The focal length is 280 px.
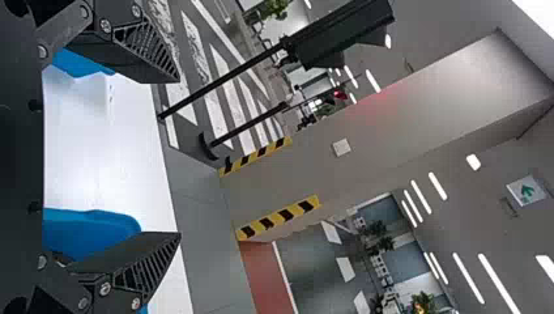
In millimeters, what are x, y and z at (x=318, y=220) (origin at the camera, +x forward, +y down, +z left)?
(2975, 679, -384)

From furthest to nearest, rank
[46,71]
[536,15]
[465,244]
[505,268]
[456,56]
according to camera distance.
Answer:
1. [465,244]
2. [505,268]
3. [456,56]
4. [536,15]
5. [46,71]

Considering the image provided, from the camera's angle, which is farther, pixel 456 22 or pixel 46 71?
pixel 456 22

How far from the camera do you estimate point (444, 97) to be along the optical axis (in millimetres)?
2253

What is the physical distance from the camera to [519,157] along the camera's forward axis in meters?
2.810

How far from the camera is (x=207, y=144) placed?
2.791 meters

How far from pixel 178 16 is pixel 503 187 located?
15.711 feet

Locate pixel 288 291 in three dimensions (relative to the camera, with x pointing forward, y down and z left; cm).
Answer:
(317.0, 151.8, -7.4)

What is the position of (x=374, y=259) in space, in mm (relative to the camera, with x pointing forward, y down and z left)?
(12697, 4674, -4170)

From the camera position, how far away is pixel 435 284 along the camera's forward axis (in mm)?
11870

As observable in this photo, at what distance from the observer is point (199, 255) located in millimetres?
1927

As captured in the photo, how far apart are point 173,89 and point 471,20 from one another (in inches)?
111.78

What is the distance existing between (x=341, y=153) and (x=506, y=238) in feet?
10.976

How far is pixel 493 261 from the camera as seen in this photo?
195.89 inches

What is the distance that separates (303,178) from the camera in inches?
96.55

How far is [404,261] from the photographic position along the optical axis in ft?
41.034

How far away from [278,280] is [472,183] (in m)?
3.286

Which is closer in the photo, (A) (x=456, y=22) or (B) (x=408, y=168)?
(B) (x=408, y=168)

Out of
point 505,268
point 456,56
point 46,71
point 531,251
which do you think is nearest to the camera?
point 46,71

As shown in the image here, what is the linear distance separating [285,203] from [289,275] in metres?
1.360

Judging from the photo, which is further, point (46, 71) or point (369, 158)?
point (369, 158)

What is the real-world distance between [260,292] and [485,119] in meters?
2.333

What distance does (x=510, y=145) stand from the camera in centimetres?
286.4
